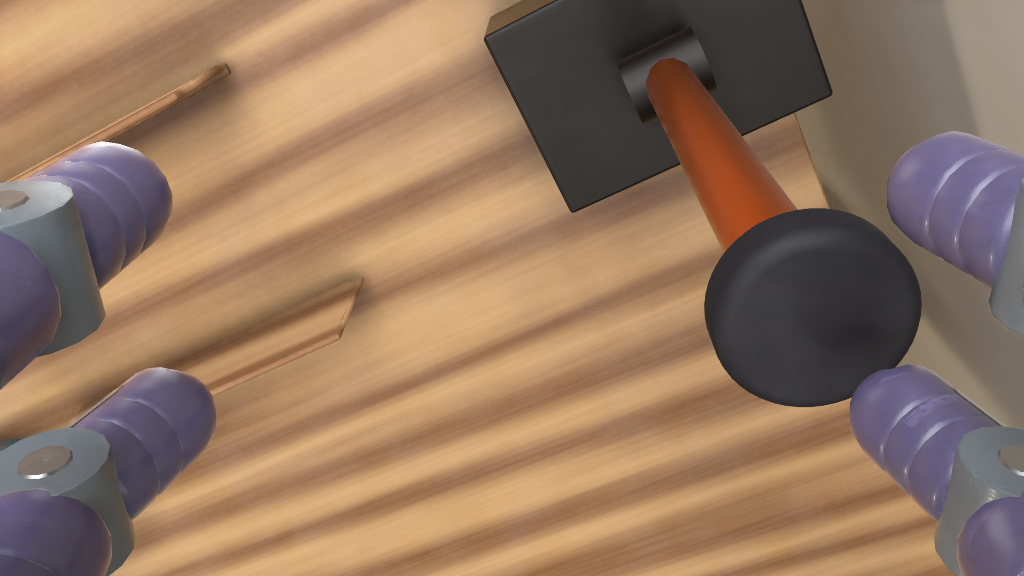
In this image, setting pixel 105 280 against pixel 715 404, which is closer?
pixel 105 280

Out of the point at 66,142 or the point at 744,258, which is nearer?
the point at 744,258

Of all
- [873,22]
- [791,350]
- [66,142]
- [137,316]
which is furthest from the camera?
[873,22]

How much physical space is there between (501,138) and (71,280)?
1.257 feet

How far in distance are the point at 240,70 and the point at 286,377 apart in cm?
20.0

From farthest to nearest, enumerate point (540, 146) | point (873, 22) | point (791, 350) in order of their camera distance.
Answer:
point (873, 22) > point (540, 146) > point (791, 350)

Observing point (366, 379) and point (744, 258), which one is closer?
point (744, 258)

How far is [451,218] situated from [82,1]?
0.756 feet

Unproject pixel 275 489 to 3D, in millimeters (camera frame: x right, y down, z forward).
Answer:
(-167, 143, 605)

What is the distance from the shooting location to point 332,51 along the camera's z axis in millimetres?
467

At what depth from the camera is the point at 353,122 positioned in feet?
1.591

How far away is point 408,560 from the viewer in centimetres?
63.2

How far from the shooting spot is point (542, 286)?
0.528m

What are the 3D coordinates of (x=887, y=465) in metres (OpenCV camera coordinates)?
(0.066, 0.031, 0.150)

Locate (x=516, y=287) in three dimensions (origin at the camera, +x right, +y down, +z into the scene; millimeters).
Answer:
(3, 0, 529)

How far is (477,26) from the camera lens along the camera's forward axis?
18.10 inches

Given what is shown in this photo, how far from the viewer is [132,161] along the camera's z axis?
13.8 centimetres

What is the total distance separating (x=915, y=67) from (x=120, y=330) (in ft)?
1.817

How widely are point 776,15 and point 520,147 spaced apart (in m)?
0.157

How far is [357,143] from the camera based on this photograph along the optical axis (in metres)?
0.490

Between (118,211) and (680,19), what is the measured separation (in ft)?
1.057

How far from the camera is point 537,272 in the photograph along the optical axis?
1.720ft

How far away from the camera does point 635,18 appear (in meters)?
0.398
